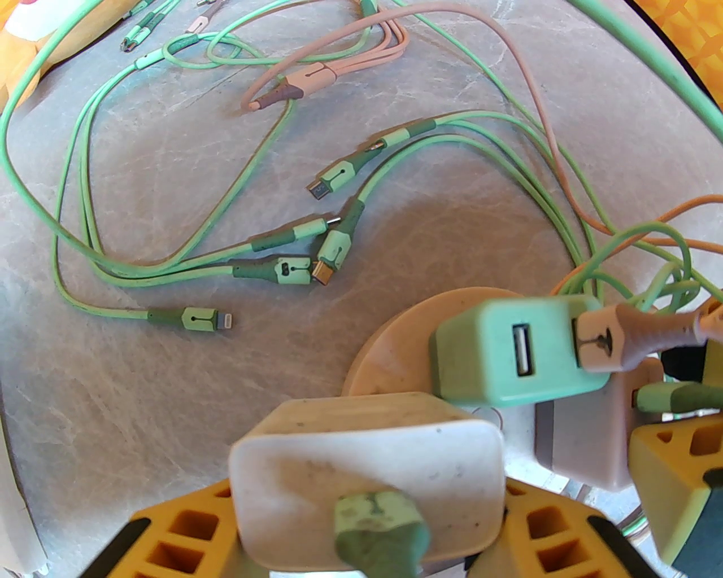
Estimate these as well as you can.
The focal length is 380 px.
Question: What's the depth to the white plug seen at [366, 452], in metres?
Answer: 0.065 m.

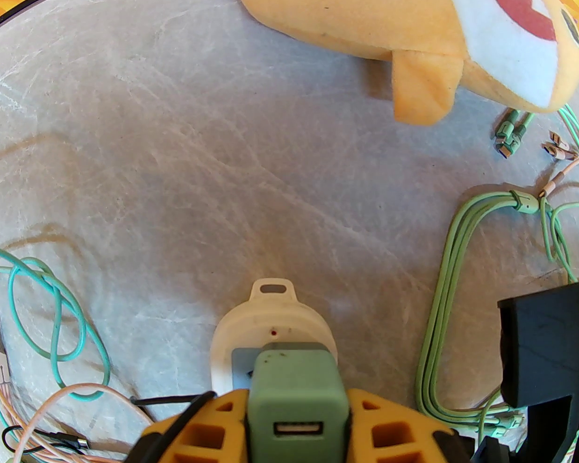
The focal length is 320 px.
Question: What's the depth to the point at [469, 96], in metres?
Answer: 0.163 m.

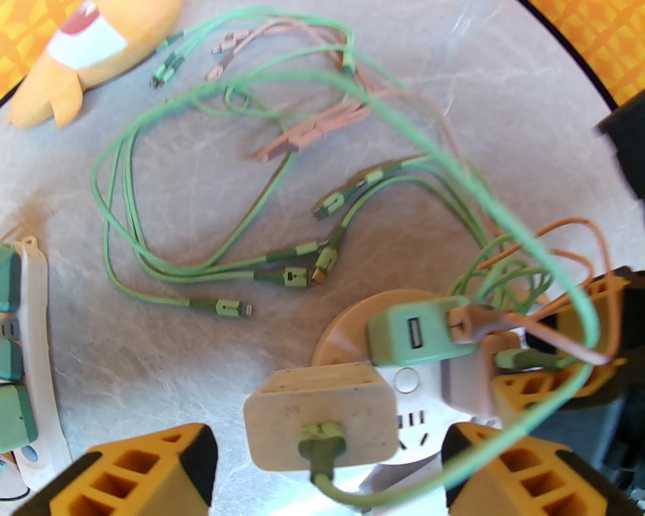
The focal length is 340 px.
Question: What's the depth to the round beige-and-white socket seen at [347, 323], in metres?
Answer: 0.189 m.

